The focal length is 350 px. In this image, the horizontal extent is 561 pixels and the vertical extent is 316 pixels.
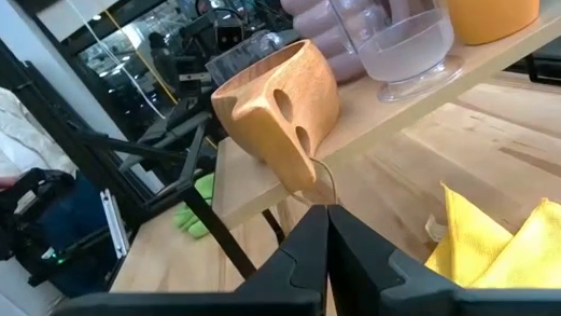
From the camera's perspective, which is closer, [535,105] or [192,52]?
[535,105]

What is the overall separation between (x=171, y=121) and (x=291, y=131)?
125.3 centimetres

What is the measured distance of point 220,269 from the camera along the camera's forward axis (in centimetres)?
47.0

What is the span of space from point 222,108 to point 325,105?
73 mm

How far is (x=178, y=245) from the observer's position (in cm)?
60.4

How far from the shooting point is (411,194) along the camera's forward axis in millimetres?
386

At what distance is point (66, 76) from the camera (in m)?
3.49

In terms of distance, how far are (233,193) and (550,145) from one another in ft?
1.04

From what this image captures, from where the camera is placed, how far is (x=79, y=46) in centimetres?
353.1

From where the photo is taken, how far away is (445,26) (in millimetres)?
225

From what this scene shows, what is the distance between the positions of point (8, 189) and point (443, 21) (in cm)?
94.2

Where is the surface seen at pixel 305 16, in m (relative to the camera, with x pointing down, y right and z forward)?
(-0.132, 0.024, 0.325)

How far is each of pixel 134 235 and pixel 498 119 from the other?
28.19 inches

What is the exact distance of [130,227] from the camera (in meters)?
0.80

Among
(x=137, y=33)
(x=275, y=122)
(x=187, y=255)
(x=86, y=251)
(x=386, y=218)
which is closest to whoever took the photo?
(x=275, y=122)

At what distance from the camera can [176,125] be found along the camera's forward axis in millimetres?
1338

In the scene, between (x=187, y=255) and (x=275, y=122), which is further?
(x=187, y=255)

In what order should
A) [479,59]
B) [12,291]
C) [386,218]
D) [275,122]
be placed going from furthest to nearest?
[12,291]
[386,218]
[479,59]
[275,122]

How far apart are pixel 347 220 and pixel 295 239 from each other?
0.75 inches

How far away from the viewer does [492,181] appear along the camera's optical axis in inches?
13.33

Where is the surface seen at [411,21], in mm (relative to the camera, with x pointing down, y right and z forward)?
(-105, 101, 262)

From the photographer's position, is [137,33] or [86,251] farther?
[137,33]

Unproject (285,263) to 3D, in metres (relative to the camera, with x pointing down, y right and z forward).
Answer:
(0.020, 0.001, 0.067)
